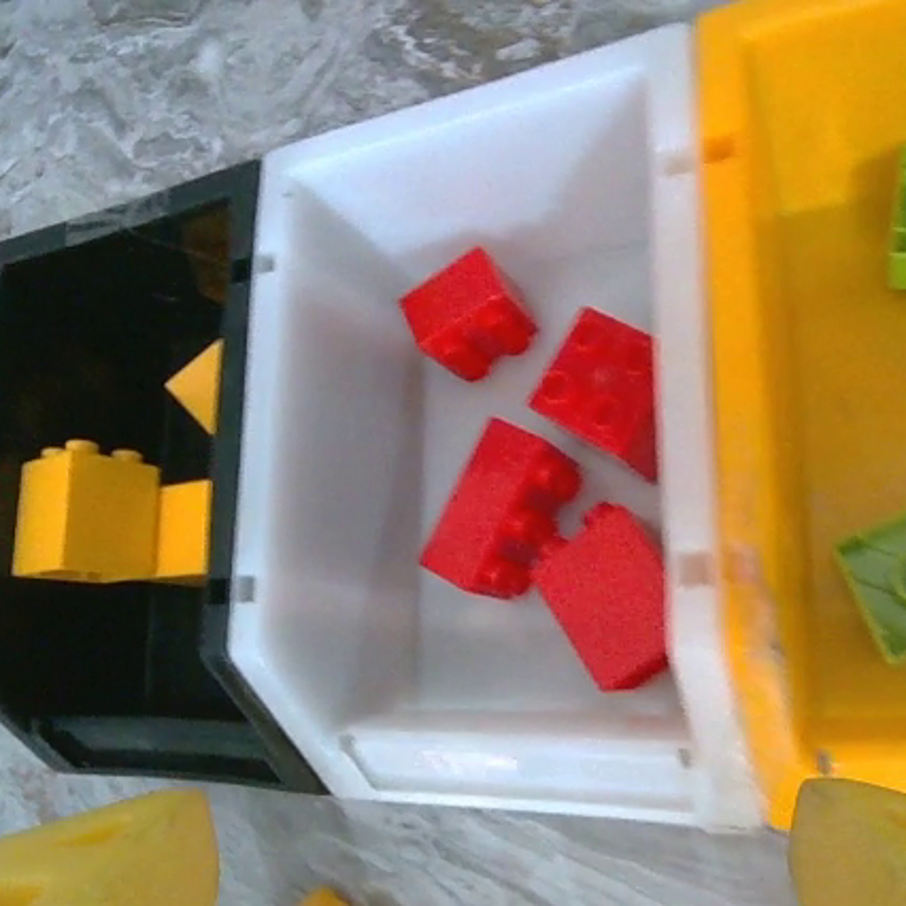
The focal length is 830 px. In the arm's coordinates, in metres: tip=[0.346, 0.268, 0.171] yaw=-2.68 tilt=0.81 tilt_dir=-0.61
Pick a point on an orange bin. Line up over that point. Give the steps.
Orange bin: pixel (813, 426)
Spot straight below the gripper: (708, 771)
Gap right in the picture ≈ 0.025 m
Gap up in the picture ≈ 0.089 m
Picture right, in the arm's axes = (cos(yaw), sin(yaw)) = (cos(-2.68), sin(-2.68)) = (-0.895, -0.445)
Picture up, in the arm's axes = (-sin(yaw), cos(yaw)) = (0.445, -0.895)
Move = gap right × picture right + gap up × picture up = 0.025 × (-0.895, -0.445) + 0.089 × (0.445, -0.895) = (0.017, -0.091) m
Target = tip + move = (0.346, 0.268) + (0.017, -0.091) = (0.363, 0.177) m
Length of the move = √(0.017² + (-0.091)²) = 0.093 m
Lined up already (within 0.02 m)? 0.093 ≥ 0.02, so no
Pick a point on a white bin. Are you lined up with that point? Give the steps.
White bin: pixel (449, 722)
Spot straight below the gripper: (708, 771)
Gap right in the picture ≈ -0.076 m
Gap up in the picture ≈ 0.012 m
Picture right, in the arm's axes = (cos(yaw), sin(yaw)) = (cos(-2.68), sin(-2.68)) = (-0.895, -0.445)
Picture up, in the arm's axes = (-sin(yaw), cos(yaw)) = (0.445, -0.895)
Move = gap right × picture right + gap up × picture up = -0.076 × (-0.895, -0.445) + 0.012 × (0.445, -0.895) = (0.073, 0.023) m
Target = tip + move = (0.346, 0.268) + (0.073, 0.023) = (0.419, 0.291) m
Length of the move = √(0.073² + 0.023²) = 0.077 m
Lined up (within 0.02 m)? 0.077 ≥ 0.02, so no
